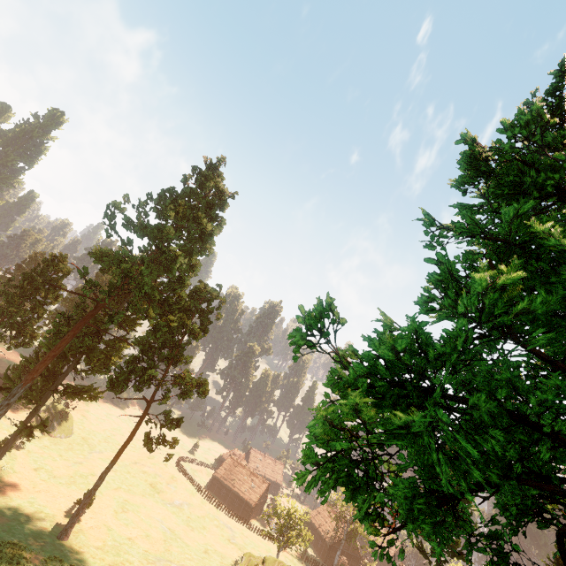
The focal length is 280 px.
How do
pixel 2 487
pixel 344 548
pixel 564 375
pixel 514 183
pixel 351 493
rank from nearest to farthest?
pixel 351 493 < pixel 564 375 < pixel 514 183 < pixel 2 487 < pixel 344 548

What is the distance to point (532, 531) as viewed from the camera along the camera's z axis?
7869 centimetres

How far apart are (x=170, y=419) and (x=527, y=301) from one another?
3736cm

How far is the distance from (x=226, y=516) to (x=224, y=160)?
214ft

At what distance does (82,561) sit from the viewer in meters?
26.8

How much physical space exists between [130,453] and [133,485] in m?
13.0

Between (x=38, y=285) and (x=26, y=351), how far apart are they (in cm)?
6125

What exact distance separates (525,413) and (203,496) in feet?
231

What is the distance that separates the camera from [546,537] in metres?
75.4

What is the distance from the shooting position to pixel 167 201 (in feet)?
105

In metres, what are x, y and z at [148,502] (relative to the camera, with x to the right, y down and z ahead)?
(-22.18, 36.13, 46.53)

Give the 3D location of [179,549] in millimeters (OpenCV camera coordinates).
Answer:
(-13815, 35450, 37625)

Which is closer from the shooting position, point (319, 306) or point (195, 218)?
point (319, 306)

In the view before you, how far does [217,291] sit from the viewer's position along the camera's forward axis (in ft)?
125

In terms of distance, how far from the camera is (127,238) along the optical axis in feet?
101

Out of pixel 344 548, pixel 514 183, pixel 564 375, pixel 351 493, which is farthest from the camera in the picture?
pixel 344 548

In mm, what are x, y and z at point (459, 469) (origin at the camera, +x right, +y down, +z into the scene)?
(2545, 2685, 4082)

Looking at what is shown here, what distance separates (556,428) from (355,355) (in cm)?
241

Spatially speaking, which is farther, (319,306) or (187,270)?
(187,270)

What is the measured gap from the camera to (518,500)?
4.29 meters

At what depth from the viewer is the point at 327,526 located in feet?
219

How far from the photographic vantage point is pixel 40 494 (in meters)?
34.7

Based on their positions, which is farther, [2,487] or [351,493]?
[2,487]
